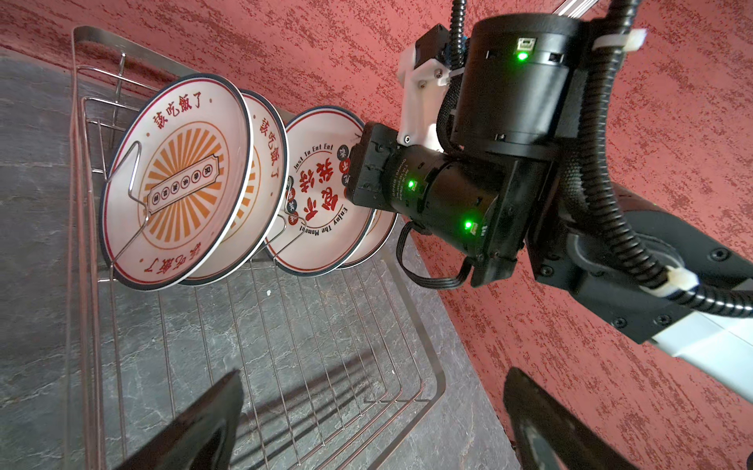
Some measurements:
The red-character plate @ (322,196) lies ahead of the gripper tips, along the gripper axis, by 25.7 centimeters.
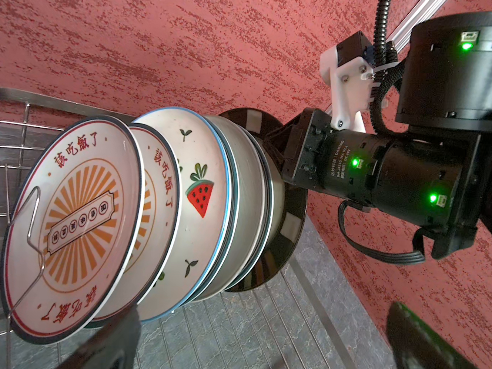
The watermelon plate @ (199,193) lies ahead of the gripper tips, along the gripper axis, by 15.0 centimeters.
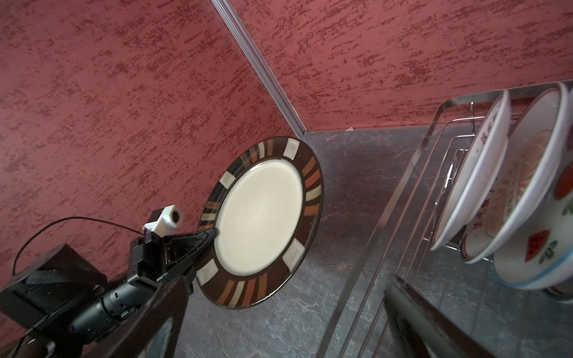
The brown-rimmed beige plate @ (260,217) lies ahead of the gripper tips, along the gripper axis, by 16.3 centimeters.
